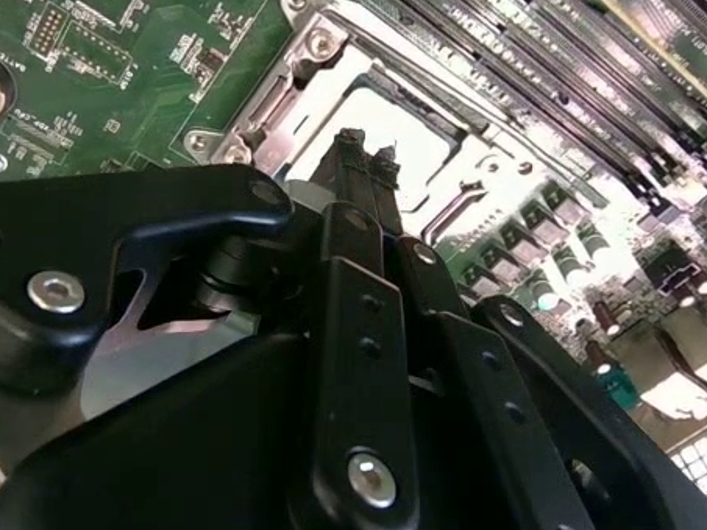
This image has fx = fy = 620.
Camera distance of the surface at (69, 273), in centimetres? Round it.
7 cm.
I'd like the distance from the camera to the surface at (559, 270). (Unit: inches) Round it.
9 in.
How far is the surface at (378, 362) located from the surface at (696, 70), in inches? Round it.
7 in.
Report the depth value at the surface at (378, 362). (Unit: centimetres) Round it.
8 cm.
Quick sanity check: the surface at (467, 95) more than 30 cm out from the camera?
No.
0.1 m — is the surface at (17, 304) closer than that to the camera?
Yes.
